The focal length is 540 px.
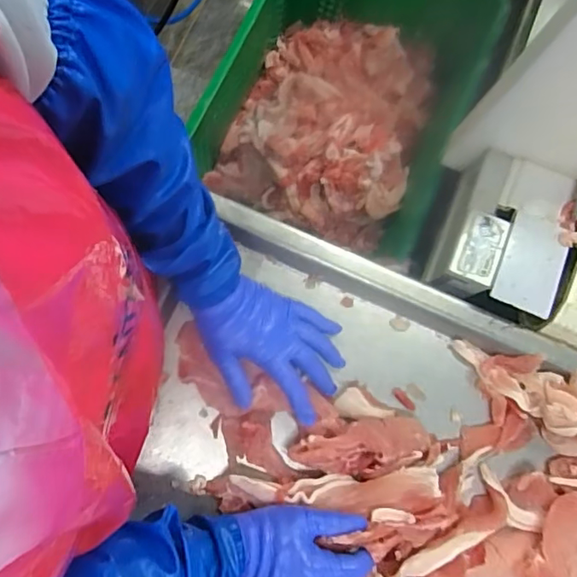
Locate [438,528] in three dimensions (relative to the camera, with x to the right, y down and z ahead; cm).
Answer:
(14.3, 23.2, 56.1)

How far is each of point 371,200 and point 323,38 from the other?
1.105 feet

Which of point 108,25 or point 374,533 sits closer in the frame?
point 108,25

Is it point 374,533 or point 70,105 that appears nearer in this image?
point 70,105

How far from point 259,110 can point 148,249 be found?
18.99 inches

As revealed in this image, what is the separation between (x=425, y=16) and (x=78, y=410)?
2.940ft

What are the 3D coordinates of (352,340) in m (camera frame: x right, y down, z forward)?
(0.071, 0.058, 0.637)

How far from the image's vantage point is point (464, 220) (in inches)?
24.43

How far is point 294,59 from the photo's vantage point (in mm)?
974

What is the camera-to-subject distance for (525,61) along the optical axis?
52.4cm

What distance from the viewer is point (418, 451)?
60.1 centimetres

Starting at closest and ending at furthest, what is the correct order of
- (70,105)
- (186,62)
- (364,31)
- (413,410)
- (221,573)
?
(70,105), (221,573), (413,410), (364,31), (186,62)

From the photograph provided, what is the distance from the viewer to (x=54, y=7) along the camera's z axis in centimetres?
26.4

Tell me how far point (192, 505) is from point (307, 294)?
0.26m

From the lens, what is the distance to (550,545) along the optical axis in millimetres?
600

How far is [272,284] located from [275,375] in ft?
0.38

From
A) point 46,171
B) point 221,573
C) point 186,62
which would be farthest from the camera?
point 186,62

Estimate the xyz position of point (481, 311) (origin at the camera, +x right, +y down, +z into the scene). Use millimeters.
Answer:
(215, 23, 638)

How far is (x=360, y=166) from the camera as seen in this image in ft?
2.67

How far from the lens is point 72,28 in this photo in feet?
0.90

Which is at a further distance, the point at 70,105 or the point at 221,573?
the point at 221,573

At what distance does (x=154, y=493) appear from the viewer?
578 mm

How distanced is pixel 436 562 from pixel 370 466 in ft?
0.35
